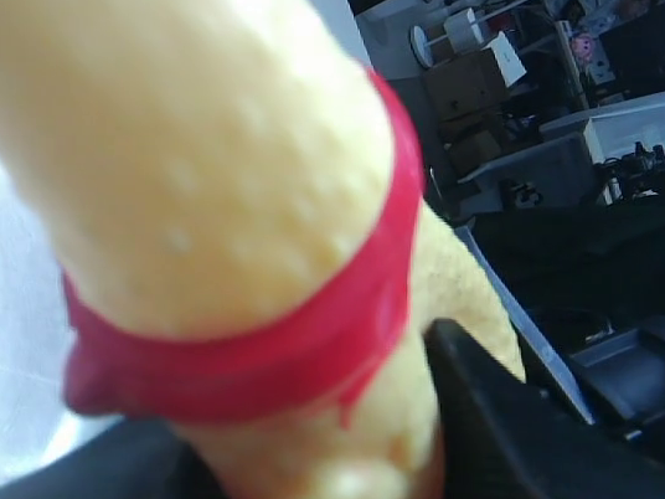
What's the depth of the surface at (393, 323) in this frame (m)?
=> I'd say 0.073 m.
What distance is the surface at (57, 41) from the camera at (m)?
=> I'd estimate 0.048 m.
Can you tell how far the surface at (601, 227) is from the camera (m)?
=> That's 2.003 m.
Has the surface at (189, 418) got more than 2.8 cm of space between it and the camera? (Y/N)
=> Y.
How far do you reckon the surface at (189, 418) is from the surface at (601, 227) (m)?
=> Roughly 2.132 m.
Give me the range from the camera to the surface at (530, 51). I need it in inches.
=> I'd say 150.4 in.
